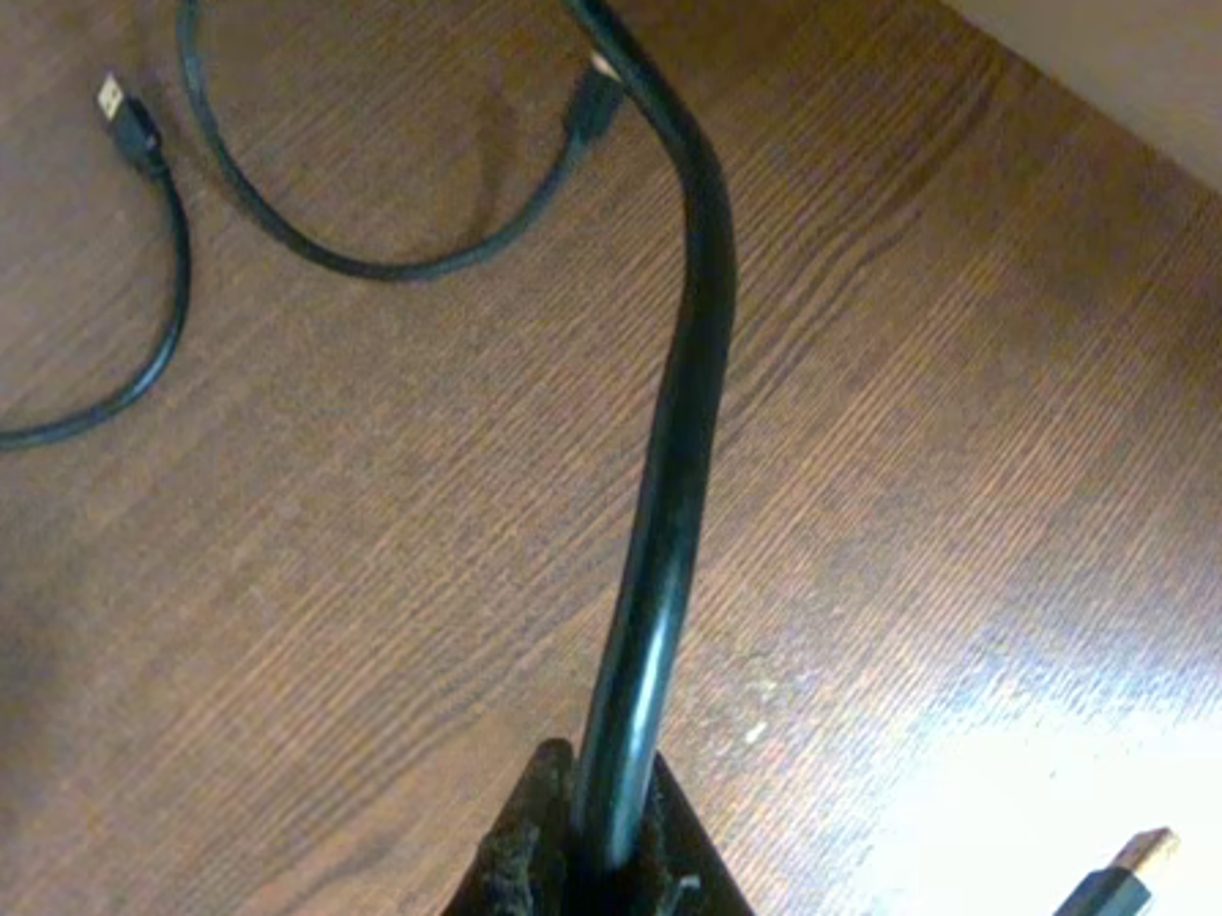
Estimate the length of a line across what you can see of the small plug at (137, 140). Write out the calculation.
Actual size ≈ 4.1 cm
Edge pixels: (107, 78), (155, 176)
Size in pixels = √((155 - 107)² + (176 - 78)²) = 109 px
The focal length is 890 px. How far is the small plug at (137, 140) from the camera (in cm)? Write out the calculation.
Distance from the camera = focal length × actual size / size in pixels = 890 × 4.1 / 109 = 33.5 cm
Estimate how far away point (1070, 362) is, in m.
0.322
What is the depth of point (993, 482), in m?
0.306
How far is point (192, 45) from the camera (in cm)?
33.9
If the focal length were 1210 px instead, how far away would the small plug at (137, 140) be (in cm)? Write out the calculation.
Distance from the camera = focal length × actual size / size in pixels = 1210 × 4.1 / 109 = 45.5 cm
